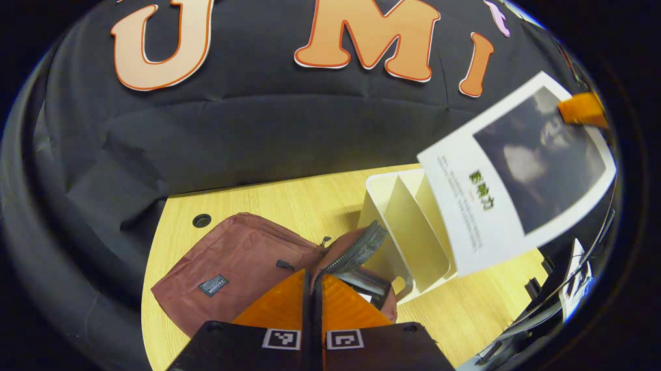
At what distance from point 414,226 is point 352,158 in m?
0.324

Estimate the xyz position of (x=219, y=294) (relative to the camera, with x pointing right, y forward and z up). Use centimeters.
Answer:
(-17.2, 25.4, -19.8)

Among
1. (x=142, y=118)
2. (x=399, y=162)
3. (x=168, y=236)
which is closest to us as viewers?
(x=142, y=118)

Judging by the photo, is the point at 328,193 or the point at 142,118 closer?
the point at 142,118

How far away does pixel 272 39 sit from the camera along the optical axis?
289 mm

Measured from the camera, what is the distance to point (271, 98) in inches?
15.51

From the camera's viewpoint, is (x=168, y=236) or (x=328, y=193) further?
(x=328, y=193)

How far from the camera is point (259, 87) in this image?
363 millimetres

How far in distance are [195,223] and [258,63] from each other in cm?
45.9

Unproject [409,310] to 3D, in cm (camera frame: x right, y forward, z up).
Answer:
(16.9, 32.4, -28.0)

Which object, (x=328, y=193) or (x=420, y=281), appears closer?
(x=420, y=281)

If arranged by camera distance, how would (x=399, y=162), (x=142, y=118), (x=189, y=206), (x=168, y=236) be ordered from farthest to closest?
(x=399, y=162), (x=189, y=206), (x=168, y=236), (x=142, y=118)

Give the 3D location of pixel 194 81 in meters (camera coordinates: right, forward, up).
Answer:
(-0.258, 0.297, 0.240)

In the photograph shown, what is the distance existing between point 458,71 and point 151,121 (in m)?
0.830

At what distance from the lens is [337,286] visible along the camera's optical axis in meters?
0.118

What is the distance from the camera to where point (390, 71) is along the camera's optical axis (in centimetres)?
41.4

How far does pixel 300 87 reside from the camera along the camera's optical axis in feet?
1.292

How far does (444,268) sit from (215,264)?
402mm

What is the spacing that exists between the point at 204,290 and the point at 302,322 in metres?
0.280

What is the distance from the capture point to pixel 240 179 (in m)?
0.553

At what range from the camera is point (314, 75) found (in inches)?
14.98

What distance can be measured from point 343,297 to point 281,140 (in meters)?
0.457

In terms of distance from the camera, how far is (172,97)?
0.298 metres
